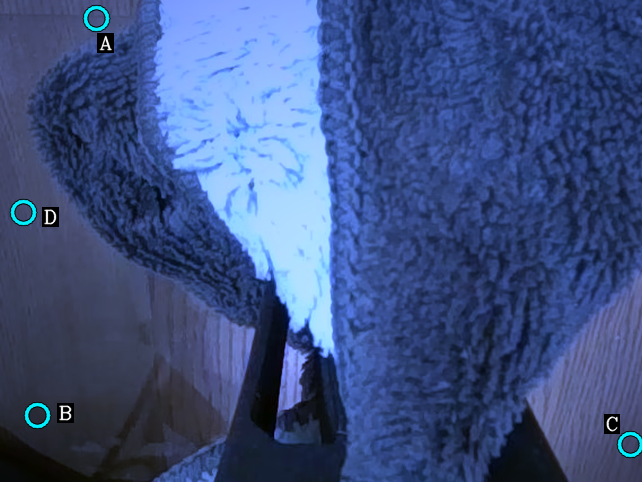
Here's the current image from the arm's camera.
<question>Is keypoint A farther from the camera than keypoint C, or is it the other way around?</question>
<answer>Keypoint C</answer>
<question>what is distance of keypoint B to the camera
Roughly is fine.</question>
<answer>About 534mm</answer>
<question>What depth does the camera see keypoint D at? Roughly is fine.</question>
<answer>About 472mm</answer>
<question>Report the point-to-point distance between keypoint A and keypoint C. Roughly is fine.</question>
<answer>About 480mm</answer>
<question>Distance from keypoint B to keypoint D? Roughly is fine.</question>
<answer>About 162mm</answer>
